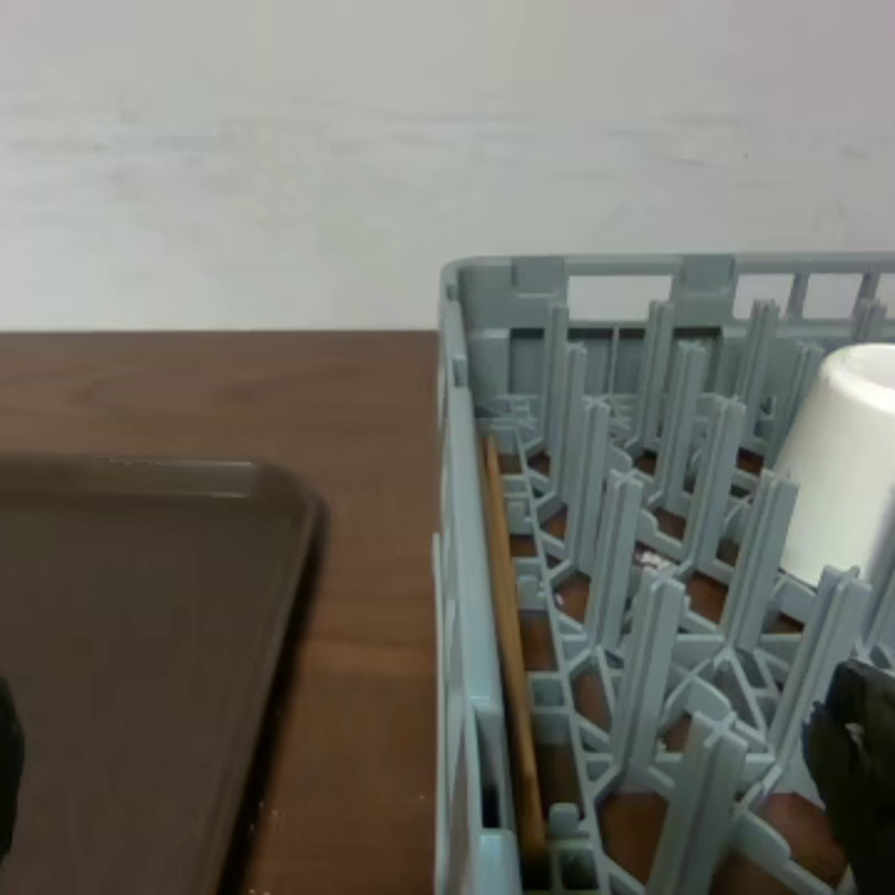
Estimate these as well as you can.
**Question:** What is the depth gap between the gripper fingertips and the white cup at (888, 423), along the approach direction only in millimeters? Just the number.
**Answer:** 193

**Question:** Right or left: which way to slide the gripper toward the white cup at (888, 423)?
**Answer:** right

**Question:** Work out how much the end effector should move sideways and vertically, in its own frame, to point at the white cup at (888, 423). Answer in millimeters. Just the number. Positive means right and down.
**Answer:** 172, 41

